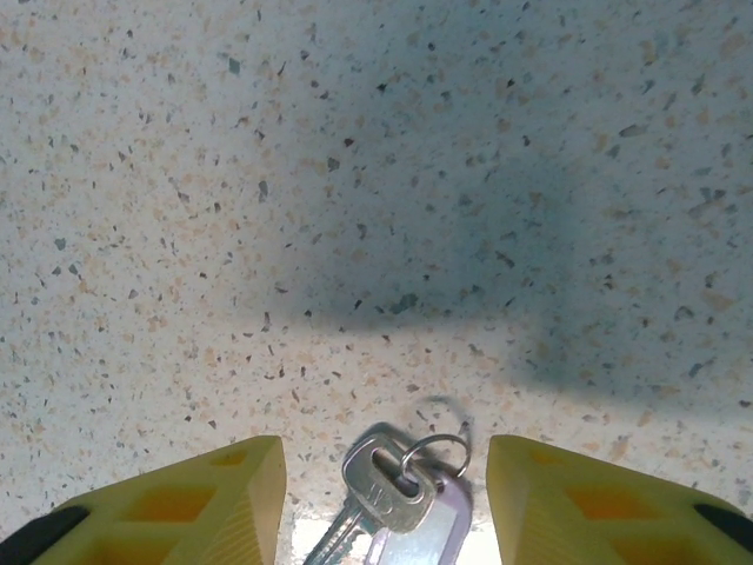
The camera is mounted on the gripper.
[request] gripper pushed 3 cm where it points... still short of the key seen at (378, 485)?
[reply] No
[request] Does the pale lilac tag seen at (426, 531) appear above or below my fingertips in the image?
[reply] In the image, the pale lilac tag seen at (426, 531) is below the fingertips.
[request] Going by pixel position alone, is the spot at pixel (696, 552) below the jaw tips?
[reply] Yes.
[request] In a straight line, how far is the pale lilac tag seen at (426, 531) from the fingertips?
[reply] 4.2 cm from the fingertips.
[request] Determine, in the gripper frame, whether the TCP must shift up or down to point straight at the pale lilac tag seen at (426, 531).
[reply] It's down.
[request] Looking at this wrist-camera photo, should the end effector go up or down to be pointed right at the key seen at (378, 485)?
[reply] I'd say down.
